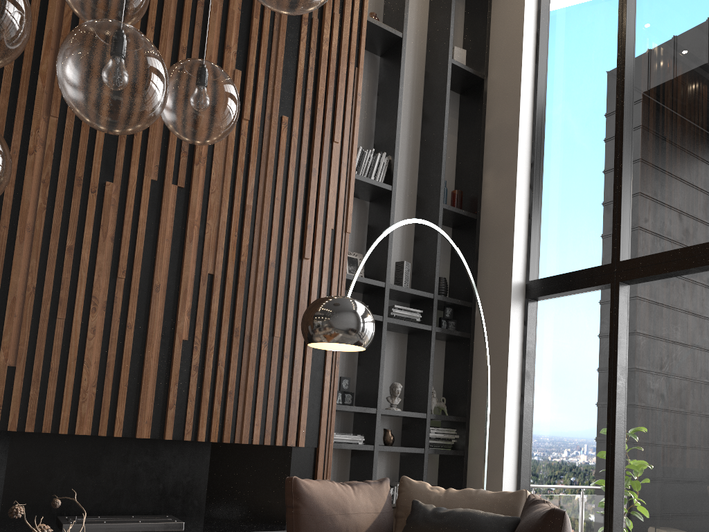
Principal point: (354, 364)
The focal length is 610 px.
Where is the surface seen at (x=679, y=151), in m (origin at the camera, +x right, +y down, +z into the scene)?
(2.29, -1.50, 4.26)

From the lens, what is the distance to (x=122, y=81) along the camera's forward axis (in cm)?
129

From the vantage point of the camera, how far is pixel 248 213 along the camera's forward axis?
412 centimetres

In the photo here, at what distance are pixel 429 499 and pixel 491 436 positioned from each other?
1.79 meters

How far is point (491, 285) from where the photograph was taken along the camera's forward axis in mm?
5306

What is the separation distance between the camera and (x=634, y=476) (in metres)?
4.25

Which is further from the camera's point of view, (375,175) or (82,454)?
(375,175)

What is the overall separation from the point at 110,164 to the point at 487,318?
3203 millimetres

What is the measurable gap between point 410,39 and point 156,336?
3.83 m

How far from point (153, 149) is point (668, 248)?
11.6ft

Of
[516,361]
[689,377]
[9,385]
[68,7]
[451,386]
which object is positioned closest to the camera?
[9,385]

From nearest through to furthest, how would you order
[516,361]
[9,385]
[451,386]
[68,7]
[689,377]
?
1. [9,385]
2. [68,7]
3. [689,377]
4. [516,361]
5. [451,386]

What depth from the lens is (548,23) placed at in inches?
215

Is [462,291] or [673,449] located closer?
[673,449]

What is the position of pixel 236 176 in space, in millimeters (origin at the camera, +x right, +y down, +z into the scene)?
(-798, -1269, 4097)

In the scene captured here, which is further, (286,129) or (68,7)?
(286,129)

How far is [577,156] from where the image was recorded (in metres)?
5.01

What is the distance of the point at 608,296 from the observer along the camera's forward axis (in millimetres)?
4600

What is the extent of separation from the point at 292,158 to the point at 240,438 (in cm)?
201

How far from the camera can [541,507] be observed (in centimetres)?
288

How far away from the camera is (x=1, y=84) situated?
11.1 feet

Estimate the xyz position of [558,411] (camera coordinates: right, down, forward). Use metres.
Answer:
(1.64, 0.37, 4.87)

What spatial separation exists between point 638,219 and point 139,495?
4.07 metres
